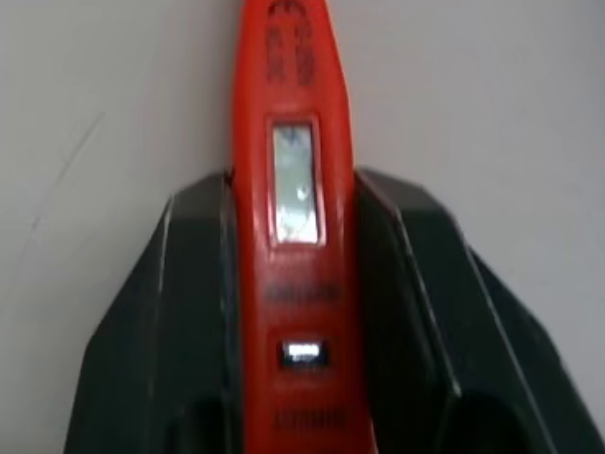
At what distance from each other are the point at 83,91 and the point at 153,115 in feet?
0.049

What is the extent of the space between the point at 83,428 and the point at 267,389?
0.026 m

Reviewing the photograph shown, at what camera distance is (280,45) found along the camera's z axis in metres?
0.093

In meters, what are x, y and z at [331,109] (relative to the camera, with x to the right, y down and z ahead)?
(0.004, -0.016, 0.090)

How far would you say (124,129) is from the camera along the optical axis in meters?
0.119

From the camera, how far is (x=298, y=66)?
9.2cm

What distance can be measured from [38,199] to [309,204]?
0.057m

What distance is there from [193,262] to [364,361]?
25 mm

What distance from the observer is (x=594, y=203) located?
0.117m

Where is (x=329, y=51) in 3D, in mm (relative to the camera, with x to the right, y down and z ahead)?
(4, -25, 93)

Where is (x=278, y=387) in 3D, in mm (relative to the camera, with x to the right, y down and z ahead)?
(-3, 19, 79)

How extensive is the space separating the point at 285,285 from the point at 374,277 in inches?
0.46

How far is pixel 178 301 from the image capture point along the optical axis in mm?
65

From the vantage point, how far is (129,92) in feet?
0.396

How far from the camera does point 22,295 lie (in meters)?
0.110

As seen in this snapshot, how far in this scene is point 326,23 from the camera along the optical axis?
95mm

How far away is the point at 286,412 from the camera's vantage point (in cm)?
7.9

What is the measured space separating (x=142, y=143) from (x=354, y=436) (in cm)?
6.6

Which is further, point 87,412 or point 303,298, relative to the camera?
point 303,298
